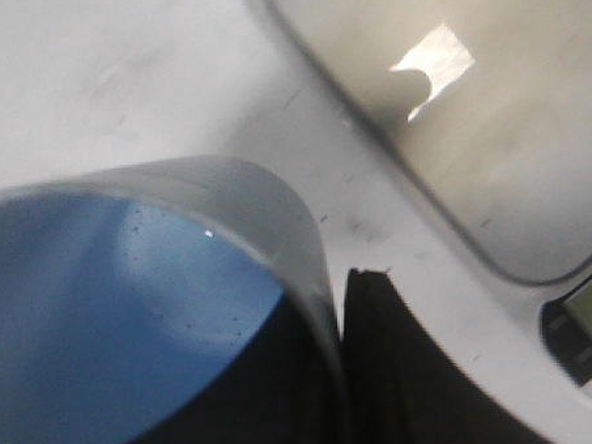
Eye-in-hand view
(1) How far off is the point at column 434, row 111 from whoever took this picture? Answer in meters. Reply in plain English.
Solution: In camera coordinates, the point at column 434, row 111 has a depth of 0.188 meters.
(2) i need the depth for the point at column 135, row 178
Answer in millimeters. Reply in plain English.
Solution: The point at column 135, row 178 has a depth from the camera of 211 millimeters.
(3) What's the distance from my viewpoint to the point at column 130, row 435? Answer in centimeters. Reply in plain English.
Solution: Looking through the camera, the point at column 130, row 435 is about 15.7 centimeters away.
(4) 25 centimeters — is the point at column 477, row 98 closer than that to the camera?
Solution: yes
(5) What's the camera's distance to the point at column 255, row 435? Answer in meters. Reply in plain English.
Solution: The estimated depth of the point at column 255, row 435 from the camera is 0.070 meters.
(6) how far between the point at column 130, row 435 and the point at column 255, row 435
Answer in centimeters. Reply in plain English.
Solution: The distance separating the point at column 130, row 435 and the point at column 255, row 435 is roughly 9.7 centimeters.
